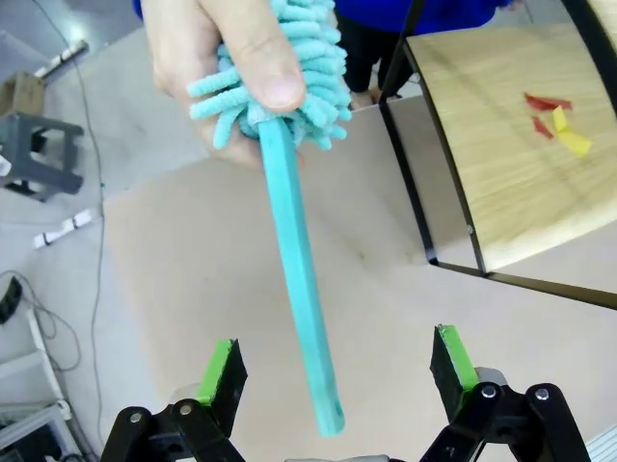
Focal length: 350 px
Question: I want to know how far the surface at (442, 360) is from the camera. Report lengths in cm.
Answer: 12.7cm

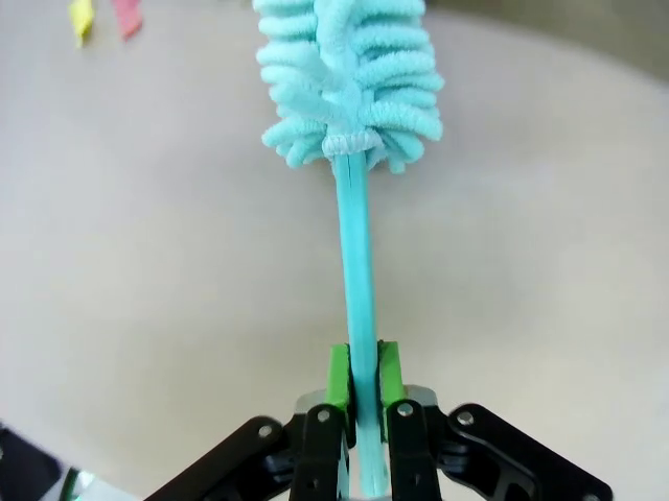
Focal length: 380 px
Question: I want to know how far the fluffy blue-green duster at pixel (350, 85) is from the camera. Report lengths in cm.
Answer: 12.7cm

